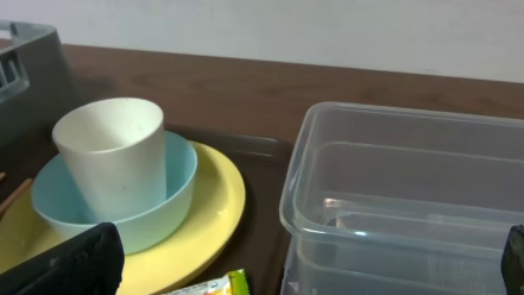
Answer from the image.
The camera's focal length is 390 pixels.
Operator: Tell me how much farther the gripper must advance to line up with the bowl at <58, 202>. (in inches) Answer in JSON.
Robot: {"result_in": 6.3}
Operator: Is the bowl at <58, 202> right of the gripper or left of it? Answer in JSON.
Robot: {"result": "left"}
